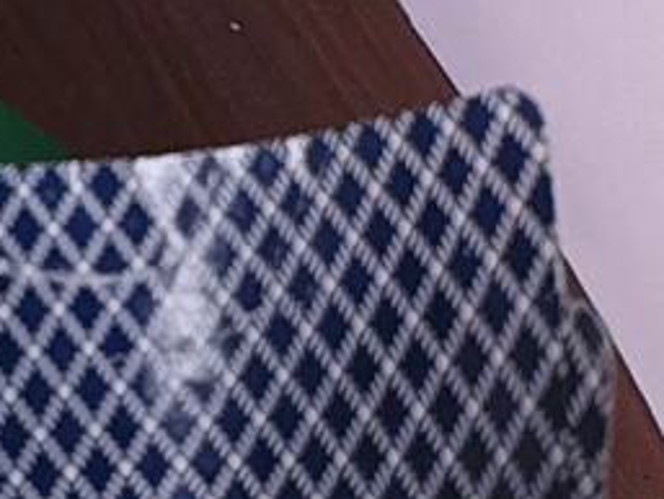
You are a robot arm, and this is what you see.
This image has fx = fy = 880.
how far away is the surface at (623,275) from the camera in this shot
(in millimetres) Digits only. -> 504
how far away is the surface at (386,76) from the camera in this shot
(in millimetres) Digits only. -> 496
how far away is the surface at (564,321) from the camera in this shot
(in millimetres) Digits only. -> 60
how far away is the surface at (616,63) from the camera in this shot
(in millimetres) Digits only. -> 470
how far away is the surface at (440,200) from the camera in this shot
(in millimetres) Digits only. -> 60
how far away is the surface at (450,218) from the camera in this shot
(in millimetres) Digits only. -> 60
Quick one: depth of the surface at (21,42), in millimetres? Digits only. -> 364
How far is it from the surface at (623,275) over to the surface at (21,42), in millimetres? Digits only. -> 355
